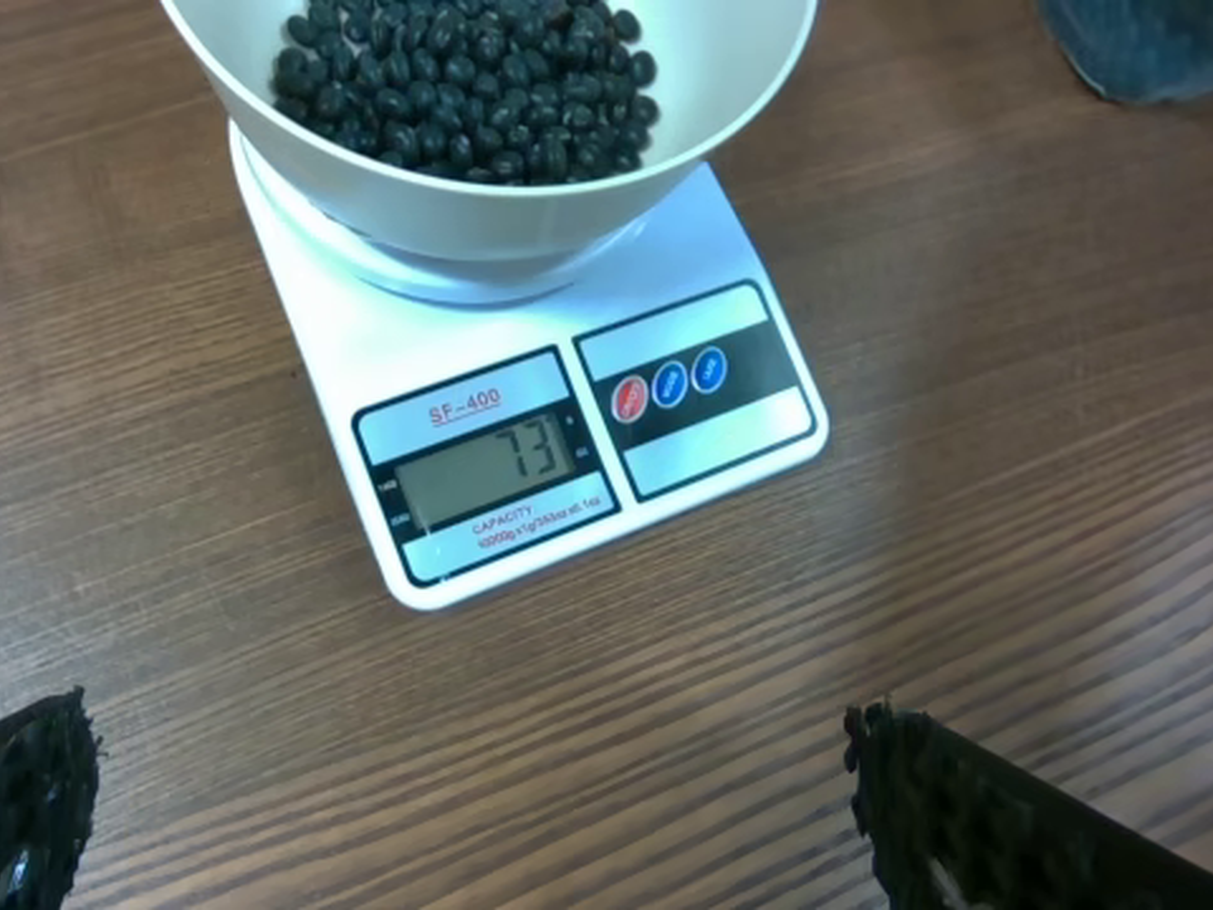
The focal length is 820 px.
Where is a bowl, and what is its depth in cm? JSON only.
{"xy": [726, 41], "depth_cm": 23.6}
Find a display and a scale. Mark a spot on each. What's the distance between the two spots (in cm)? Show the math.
Display: pixel (511, 458), depth ≈ 24.8 cm
Scale: pixel (569, 393), depth ≈ 25.4 cm
Difference in the image plane ≈ 2.7 cm
Depth difference = 25.4 - 24.8 = 0.6 cm
Straight-line distance = √(difference in the image plane² + depth difference²) = √(2.7² + 0.6²) = 2.8 cm
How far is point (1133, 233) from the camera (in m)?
0.325
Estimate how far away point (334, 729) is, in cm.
23.8
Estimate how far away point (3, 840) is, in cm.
7.9
